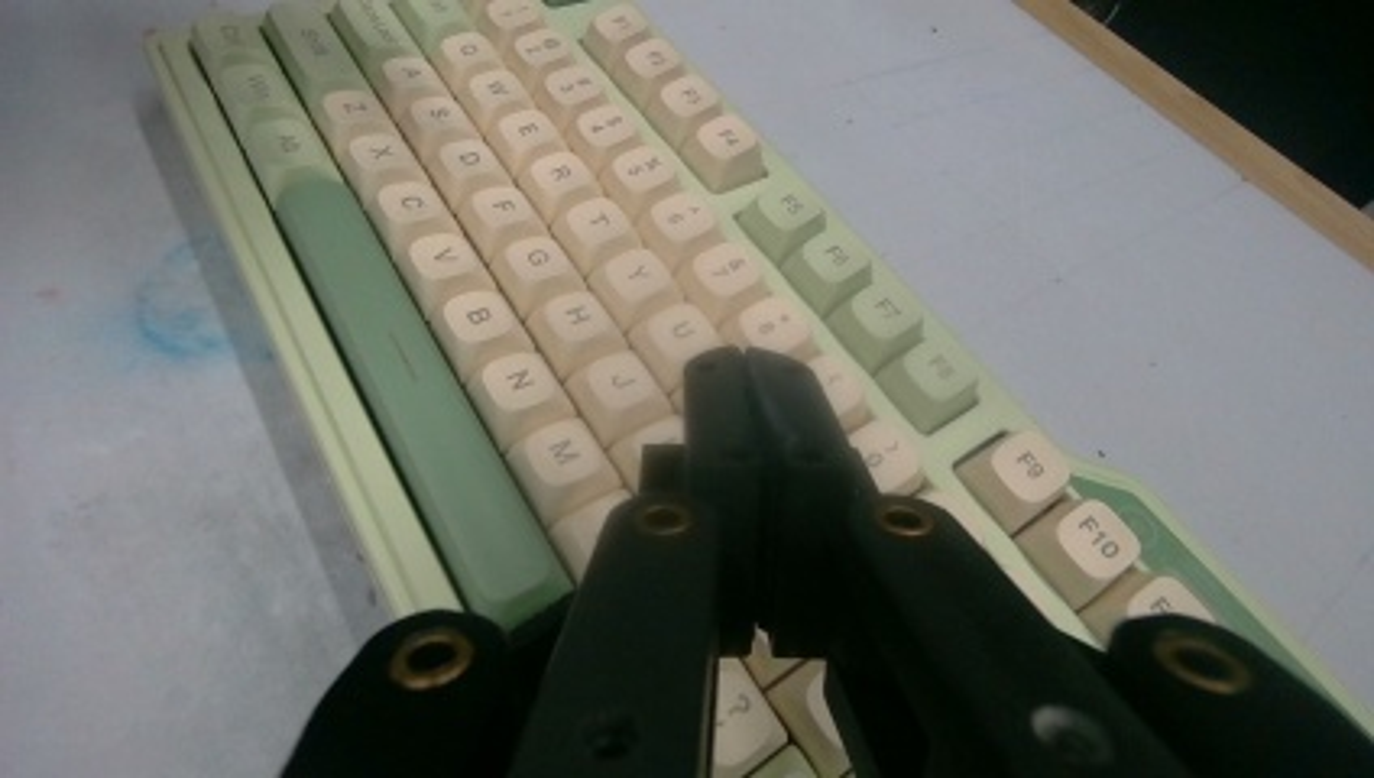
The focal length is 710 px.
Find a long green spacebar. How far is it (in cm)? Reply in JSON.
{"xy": [503, 565], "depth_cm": 12.6}
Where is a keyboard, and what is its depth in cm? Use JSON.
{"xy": [523, 222], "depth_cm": 17.0}
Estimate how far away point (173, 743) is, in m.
0.124
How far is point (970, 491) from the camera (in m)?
0.155
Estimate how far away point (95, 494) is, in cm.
14.5
